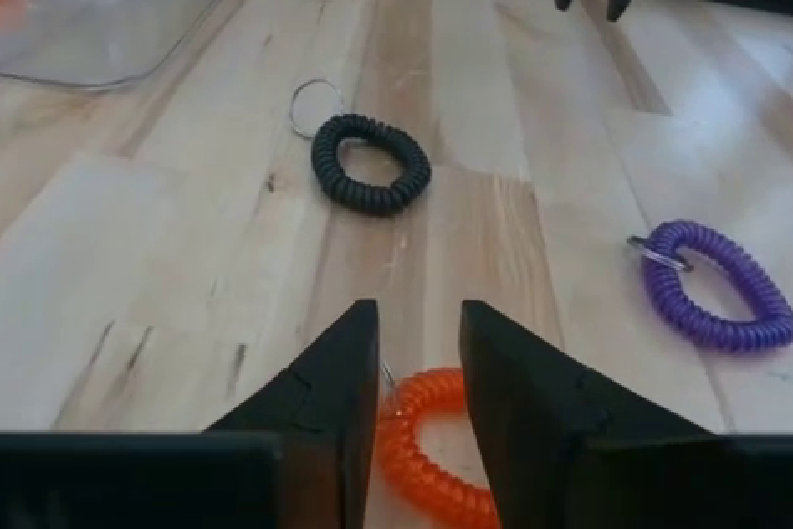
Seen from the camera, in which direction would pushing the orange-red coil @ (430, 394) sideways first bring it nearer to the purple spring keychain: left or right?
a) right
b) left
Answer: a
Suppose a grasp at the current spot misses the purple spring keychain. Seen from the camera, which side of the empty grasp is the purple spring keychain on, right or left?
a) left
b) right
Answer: b
